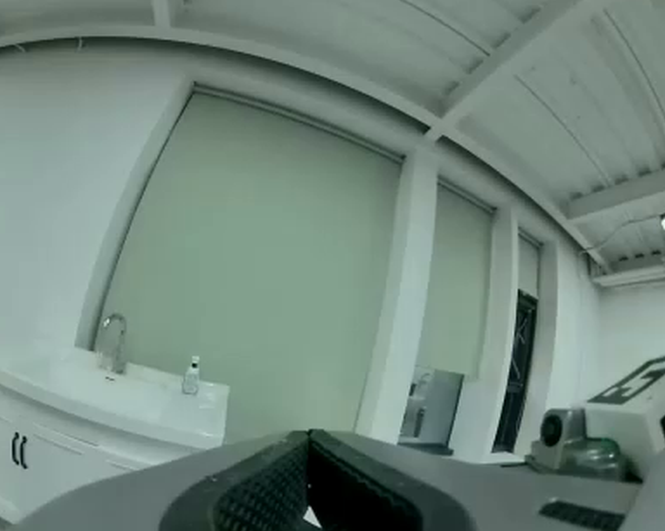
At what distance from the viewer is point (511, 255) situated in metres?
1.877

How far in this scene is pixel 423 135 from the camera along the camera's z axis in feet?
5.847

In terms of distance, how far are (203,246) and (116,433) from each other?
37.71 inches

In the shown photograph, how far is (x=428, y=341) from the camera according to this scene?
1.621m

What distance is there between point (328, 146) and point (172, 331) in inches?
57.17

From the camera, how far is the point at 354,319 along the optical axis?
1.466 m

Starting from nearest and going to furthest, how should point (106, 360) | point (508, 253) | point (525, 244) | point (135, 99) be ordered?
point (106, 360)
point (135, 99)
point (508, 253)
point (525, 244)

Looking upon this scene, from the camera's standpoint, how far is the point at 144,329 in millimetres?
1052

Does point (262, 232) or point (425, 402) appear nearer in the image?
point (262, 232)

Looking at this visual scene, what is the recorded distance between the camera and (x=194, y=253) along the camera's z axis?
1.230m

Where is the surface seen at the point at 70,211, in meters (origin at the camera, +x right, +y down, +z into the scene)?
(-1.239, -0.318, 0.908)

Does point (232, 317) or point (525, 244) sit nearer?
point (232, 317)

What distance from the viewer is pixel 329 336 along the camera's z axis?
4.554 feet

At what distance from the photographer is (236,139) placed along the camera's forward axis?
1.464 metres

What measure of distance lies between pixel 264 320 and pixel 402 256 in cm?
86.8

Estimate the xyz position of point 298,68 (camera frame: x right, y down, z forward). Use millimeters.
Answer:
(-186, -1281, 1512)

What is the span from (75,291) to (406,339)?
5.525 ft

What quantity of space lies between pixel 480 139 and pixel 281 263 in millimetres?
1678

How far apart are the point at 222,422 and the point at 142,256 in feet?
3.112

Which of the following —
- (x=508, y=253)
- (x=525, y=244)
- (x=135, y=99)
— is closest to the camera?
(x=135, y=99)

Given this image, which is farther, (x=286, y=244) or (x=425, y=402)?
(x=425, y=402)

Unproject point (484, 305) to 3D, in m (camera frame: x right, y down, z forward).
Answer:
(1.182, 0.277, 1.887)

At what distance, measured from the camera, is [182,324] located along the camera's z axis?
112.7 cm
